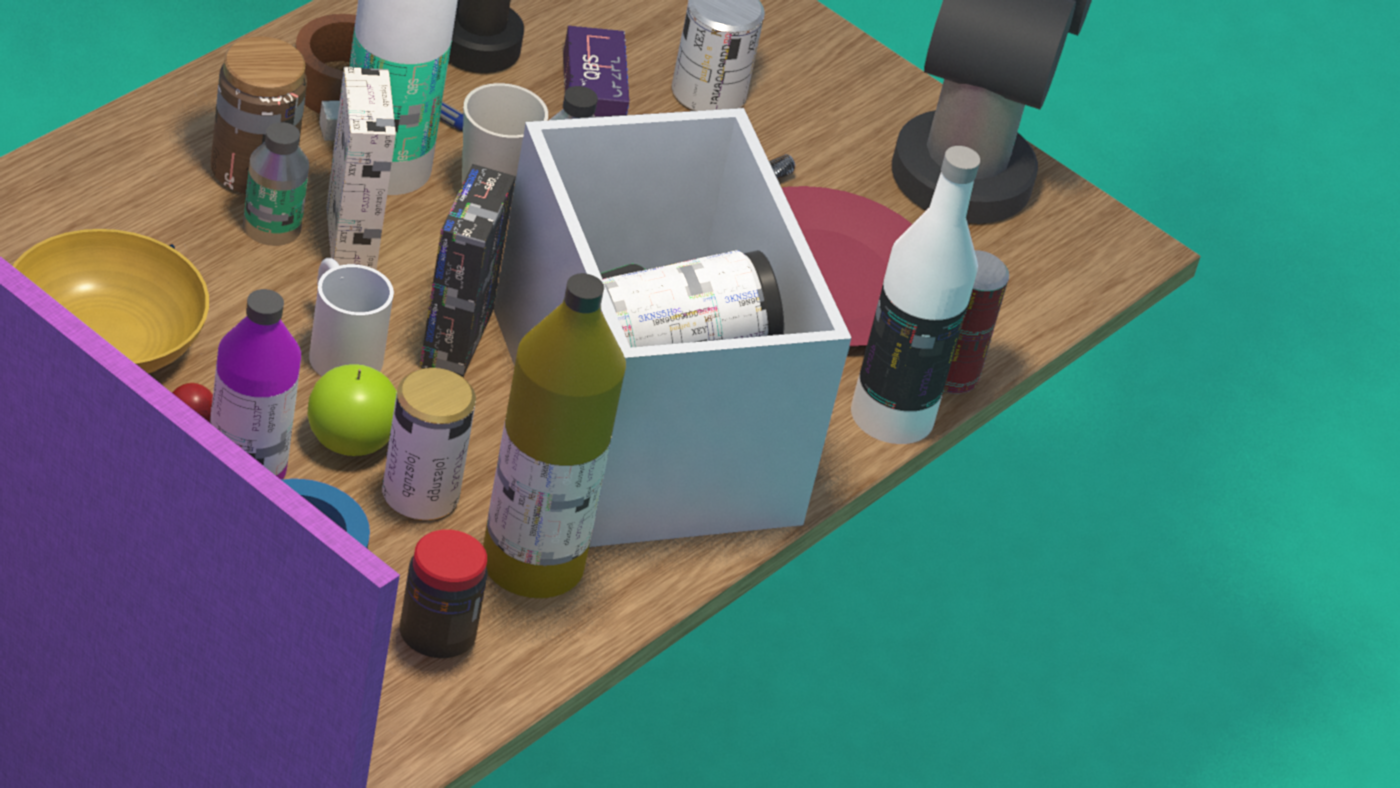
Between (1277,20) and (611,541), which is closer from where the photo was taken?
(611,541)

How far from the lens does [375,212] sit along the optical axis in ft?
11.014

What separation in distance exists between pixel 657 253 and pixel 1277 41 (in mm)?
2170

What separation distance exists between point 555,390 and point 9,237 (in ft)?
2.105

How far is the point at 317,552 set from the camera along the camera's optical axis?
271.4 cm

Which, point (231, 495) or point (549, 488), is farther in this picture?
point (549, 488)

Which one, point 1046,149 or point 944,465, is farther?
point 1046,149

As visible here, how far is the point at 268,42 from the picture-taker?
3416mm

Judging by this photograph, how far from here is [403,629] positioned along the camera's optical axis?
3.072 meters

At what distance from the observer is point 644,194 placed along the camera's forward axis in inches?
131.39

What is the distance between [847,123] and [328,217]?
549 millimetres

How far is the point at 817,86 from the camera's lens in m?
3.719

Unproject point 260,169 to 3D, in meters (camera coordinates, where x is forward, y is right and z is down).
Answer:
(3.364, -0.392, -0.200)

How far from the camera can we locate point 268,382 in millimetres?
3093

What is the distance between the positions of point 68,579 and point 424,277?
56.8 centimetres

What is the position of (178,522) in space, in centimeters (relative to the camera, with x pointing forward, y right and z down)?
(282.4, -39.1, 9.6)

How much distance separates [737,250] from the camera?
10.924 ft
